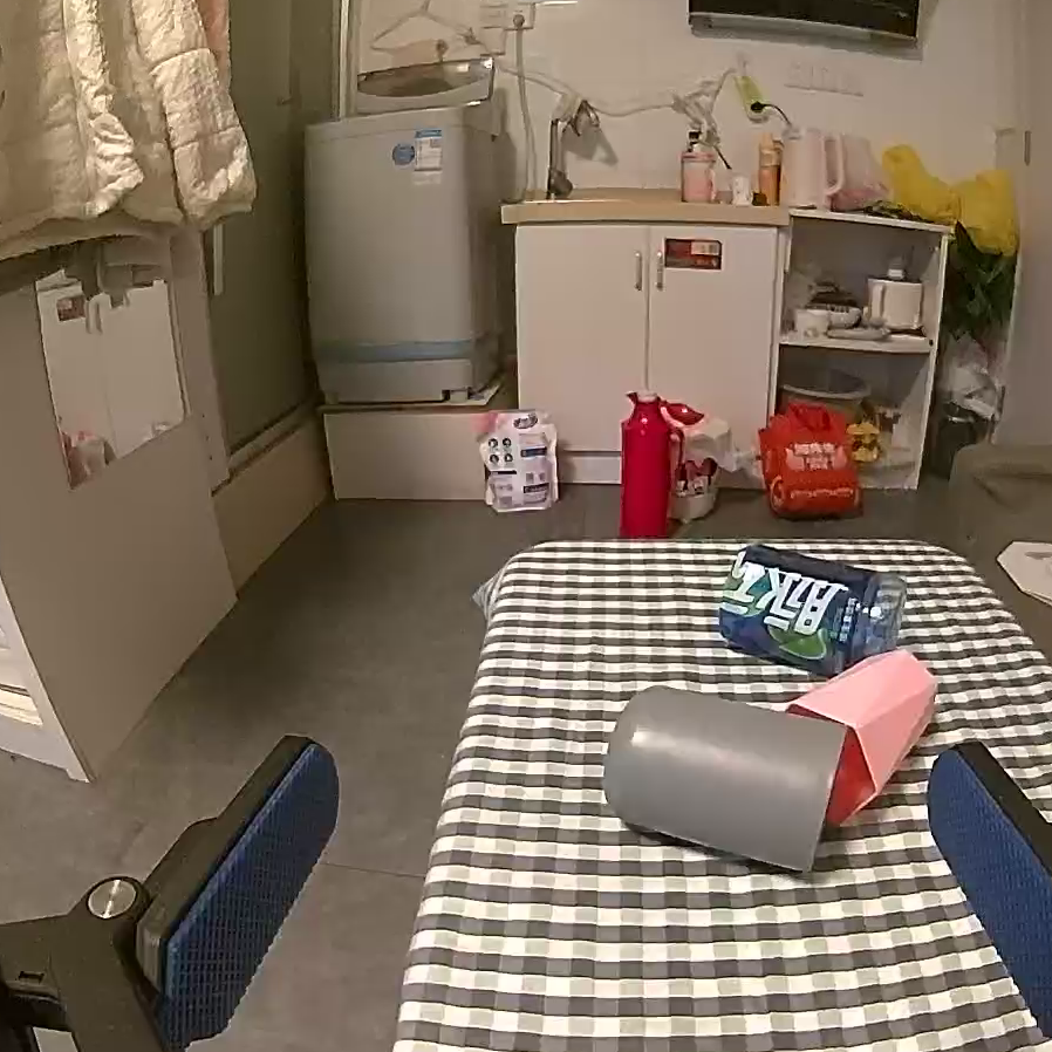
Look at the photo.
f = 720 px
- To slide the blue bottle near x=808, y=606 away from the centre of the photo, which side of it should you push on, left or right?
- Left
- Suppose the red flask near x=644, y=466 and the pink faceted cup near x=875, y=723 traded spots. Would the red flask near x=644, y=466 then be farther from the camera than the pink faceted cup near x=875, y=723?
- No
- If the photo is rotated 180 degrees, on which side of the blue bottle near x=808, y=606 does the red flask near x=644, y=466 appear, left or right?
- Right
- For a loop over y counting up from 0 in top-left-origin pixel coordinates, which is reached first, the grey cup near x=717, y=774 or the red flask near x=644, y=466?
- The red flask
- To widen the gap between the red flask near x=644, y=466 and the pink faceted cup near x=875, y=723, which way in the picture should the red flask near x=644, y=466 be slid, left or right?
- Left
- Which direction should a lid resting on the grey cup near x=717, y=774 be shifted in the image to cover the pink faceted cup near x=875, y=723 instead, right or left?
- Right
